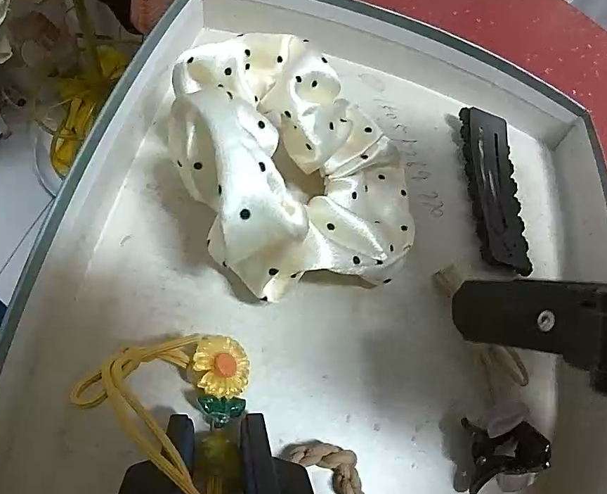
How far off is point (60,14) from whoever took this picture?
Maybe 67.9 cm.
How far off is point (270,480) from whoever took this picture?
Maybe 8.5 cm.
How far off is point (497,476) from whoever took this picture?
Maybe 12.0 cm.
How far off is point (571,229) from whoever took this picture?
Maybe 19.1 cm.
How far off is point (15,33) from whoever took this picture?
Maybe 63.9 cm.
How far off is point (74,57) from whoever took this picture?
Maybe 77.1 cm.
